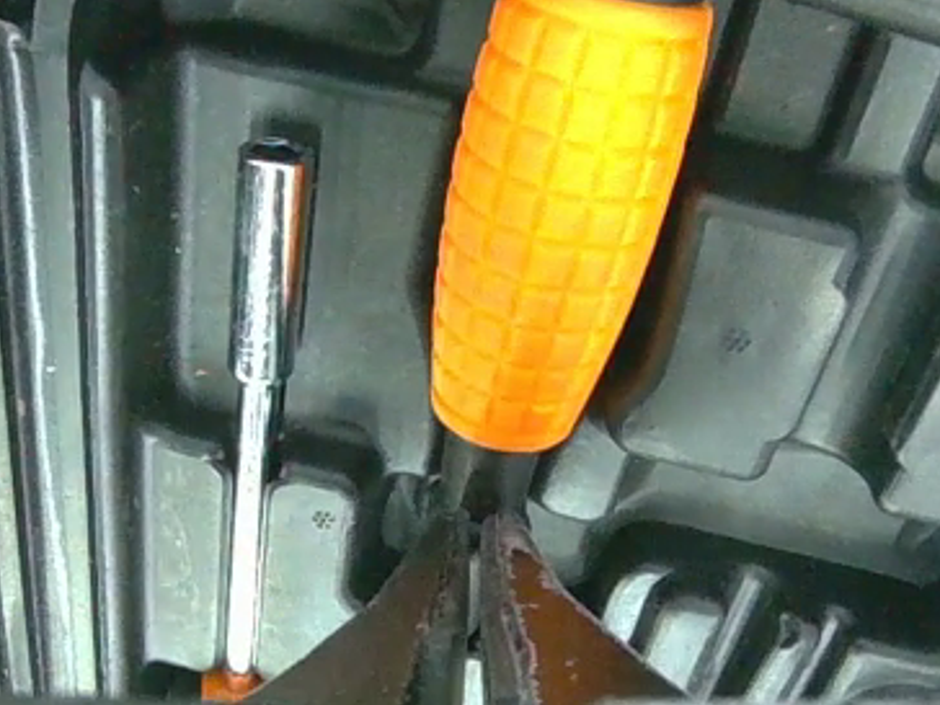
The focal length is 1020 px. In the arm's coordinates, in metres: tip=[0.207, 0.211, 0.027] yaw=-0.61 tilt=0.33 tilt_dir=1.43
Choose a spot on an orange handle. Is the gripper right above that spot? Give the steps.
Orange handle: pixel (587, 78)
Where the gripper would land: (479, 506)
Error right in the image ≈ 0.012 m
Error up in the image ≈ 0.066 m
Image right, in the arm's axes = (cos(yaw), sin(yaw)) = (cos(-0.61), sin(-0.61)) = (0.820, -0.573)
Image up, in the arm's axes = (-sin(yaw), cos(yaw)) = (0.573, 0.820)
Move = error right × image right + error up × image up = 0.012 × (0.820, -0.573) + 0.066 × (0.573, 0.820) = (0.048, 0.047) m
Target = tip + move = (0.207, 0.211) + (0.048, 0.047) = (0.255, 0.258) m
Distance to move = √(0.048² + 0.047²) = 0.067 m
Lined up (within 0.02 m)? 0.067 ≥ 0.02, so no
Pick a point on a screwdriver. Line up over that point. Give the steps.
Screwdriver: pixel (272, 202)
Where the gripper would land: (479, 506)
Error right in the image ≈ -0.028 m
Error up in the image ≈ 0.047 m
Image right, in the arm's axes = (cos(yaw), sin(yaw)) = (cos(-0.61), sin(-0.61)) = (0.820, -0.573)
Image up, in the arm's axes = (-sin(yaw), cos(yaw)) = (0.573, 0.820)
Move = error right × image right + error up × image up = -0.028 × (0.820, -0.573) + 0.047 × (0.573, 0.820) = (0.004, 0.055) m
Target = tip + move = (0.207, 0.211) + (0.004, 0.055) = (0.211, 0.266) m
Distance to move = √(0.004² + 0.055²) = 0.055 m
Lined up before moving (within 0.02 m)? 0.055 ≥ 0.02, so no
